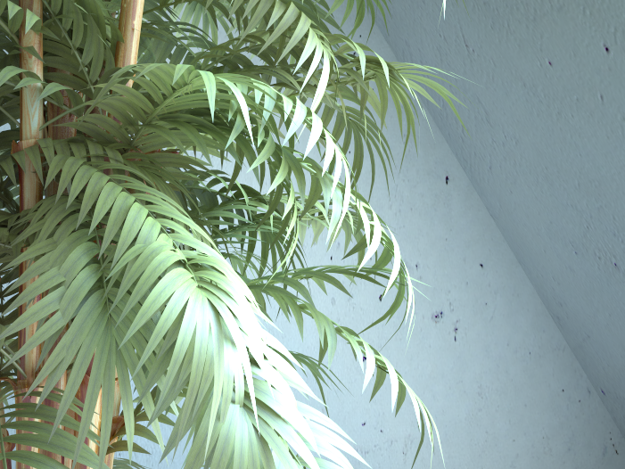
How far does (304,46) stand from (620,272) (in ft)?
4.12

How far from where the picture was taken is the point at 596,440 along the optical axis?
233 cm

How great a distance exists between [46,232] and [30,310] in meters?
0.09

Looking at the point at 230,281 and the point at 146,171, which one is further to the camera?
the point at 146,171

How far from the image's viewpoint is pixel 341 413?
6.84ft

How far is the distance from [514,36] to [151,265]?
4.29 feet

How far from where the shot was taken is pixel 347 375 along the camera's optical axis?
209 centimetres

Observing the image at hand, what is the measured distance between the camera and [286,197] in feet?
3.24

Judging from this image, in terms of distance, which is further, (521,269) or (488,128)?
(521,269)

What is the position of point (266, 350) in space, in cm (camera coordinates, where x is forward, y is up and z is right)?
(62, -9, -4)

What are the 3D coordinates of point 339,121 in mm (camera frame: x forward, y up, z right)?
(1081, 153, 36)

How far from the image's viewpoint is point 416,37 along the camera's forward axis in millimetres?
1992

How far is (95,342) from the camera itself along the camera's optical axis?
59 cm

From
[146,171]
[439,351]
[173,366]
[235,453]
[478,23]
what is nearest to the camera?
[173,366]

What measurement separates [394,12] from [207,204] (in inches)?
44.5

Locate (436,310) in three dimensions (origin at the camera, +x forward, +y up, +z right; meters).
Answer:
(2.17, -0.21, 0.33)

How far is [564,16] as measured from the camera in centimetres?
153

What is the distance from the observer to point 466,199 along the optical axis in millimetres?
2202

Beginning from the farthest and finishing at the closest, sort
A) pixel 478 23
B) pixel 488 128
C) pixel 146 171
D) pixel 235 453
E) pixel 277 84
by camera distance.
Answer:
pixel 488 128, pixel 478 23, pixel 277 84, pixel 146 171, pixel 235 453

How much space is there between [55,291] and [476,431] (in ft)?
5.90

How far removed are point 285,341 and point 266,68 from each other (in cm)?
122

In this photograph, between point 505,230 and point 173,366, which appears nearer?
point 173,366

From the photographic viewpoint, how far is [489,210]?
2217mm
